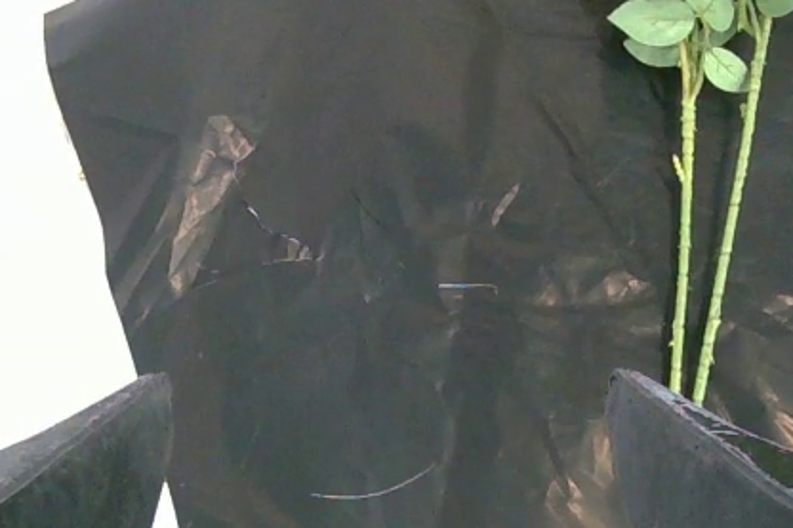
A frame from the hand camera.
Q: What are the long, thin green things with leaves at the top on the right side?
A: They are two leafy flower stems, possibly artificial.
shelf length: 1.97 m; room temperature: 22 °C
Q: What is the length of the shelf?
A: The shelf is 1.97 m long.
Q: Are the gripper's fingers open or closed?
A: The gripper is open, with its fingers spread wide apart.
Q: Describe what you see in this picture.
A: A wrinkled black plastic-like sheet is spread over a white surface, with two green leafy stems lying on its right side and two dark gripper fingers at the bottom corners.
Q: Let me know the depth of the spread-out black wrapping sheet at (391, 222).
A: 39.6 cm.
